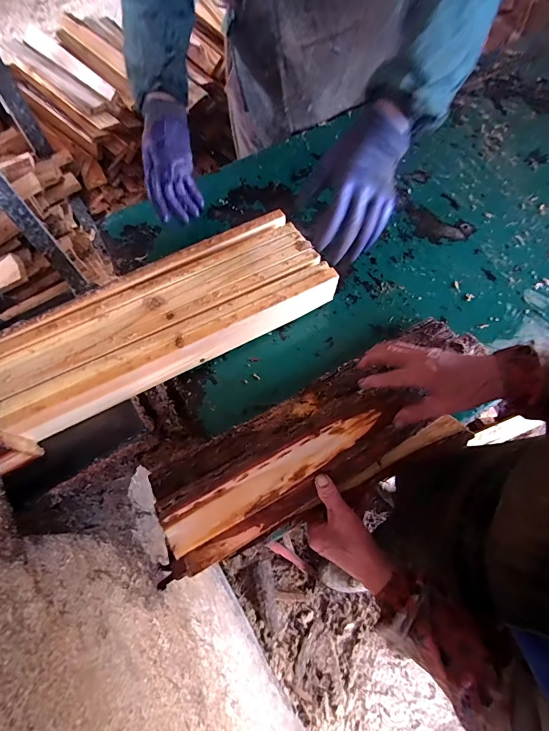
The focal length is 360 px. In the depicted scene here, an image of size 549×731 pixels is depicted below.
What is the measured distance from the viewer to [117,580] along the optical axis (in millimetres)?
527

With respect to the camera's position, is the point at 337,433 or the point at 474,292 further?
the point at 474,292

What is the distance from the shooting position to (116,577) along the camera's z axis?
529mm

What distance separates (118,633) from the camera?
457mm

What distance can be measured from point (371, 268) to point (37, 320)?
1.787ft

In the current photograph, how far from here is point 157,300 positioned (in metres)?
0.549

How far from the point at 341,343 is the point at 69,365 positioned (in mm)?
411

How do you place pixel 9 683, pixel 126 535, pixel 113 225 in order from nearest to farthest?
pixel 9 683
pixel 126 535
pixel 113 225

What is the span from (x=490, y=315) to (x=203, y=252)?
19.28 inches

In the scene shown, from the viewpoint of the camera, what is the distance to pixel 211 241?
59.7cm

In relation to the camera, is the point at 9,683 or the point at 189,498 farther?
the point at 189,498

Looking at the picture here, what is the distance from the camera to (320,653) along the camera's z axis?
109.2cm

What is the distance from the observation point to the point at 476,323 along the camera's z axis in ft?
2.025

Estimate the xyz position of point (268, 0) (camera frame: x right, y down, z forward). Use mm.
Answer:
(-9, -578, 616)

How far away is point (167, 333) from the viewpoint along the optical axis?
0.524 meters

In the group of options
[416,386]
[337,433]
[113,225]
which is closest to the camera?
[416,386]

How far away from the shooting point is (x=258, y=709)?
76.2 cm

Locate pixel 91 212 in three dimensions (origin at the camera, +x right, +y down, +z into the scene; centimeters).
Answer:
(-67.6, -56.0, 138.8)

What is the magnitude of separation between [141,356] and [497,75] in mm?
981

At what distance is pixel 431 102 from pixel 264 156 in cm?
39.5

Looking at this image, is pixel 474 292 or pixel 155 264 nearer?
pixel 155 264

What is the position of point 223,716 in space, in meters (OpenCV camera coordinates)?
(-0.086, 0.604, 0.590)

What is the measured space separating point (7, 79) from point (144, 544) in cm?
118.5
